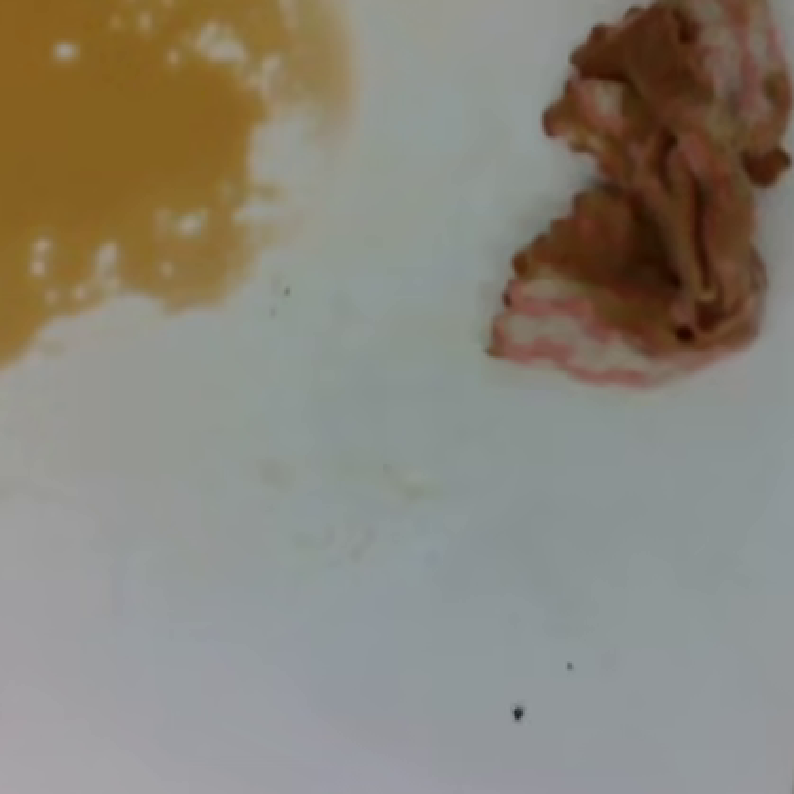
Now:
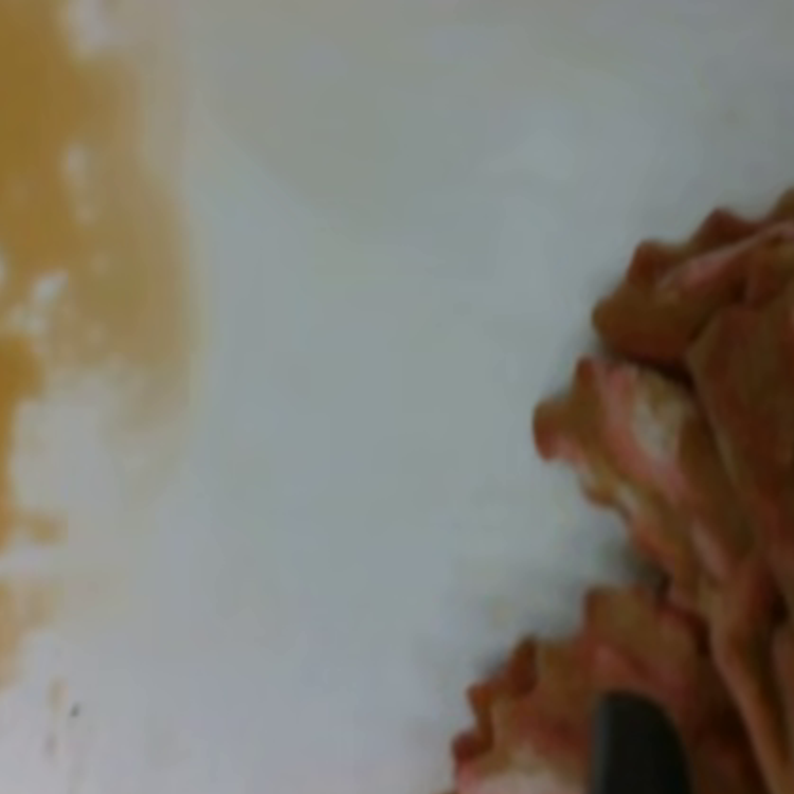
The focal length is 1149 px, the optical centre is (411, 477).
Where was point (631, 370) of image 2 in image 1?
[593, 78]
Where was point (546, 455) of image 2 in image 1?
[550, 135]
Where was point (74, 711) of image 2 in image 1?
[287, 291]
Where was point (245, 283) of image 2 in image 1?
[381, 54]
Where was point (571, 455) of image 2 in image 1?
[564, 130]
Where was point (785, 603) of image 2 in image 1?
[670, 134]
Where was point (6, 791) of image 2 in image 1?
[245, 342]
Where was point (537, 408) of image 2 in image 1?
[543, 112]
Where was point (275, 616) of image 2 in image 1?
[400, 233]
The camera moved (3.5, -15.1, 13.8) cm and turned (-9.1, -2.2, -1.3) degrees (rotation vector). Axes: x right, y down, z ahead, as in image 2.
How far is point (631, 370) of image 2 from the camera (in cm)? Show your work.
Same point in image 1: (593, 78)
Lens distortion: small
With the camera's turn undone = (593, 78) rotated by (9.1, 2.2, 1.3) degrees = (665, -139)
Parallax in y = -139 − 370 = -509 px
Pixels from centre = -139 − 477 = -616 px
Depth = (focal length × move down − pixels from centre × move ahead) ÷ parallax = (1149 × (-15.1) − (-616) × 13.8) ÷ (-509) = (-17349.9 − (-8500.8)) ÷ (-509) = -8849.1 ÷ (-509) = 17.4 cm
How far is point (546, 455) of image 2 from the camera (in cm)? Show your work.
Same point in image 1: (550, 135)
Lens distortion: small
With the camera's turn undone = (550, 135) rotated by (9.1, 2.2, 1.3) degrees = (616, -74)
Parallax in y = -74 − 455 = -529 px
Pixels from centre = -74 − 477 = -551 px
Depth = (focal length × move down − pixels from centre × move ahead) ÷ parallax = (1149 × (-15.1) − (-551) × 13.8) ÷ (-529) = (-17349.9 − (-7603.8)) ÷ (-529) = -9746.1 ÷ (-529) = 18.4 cm
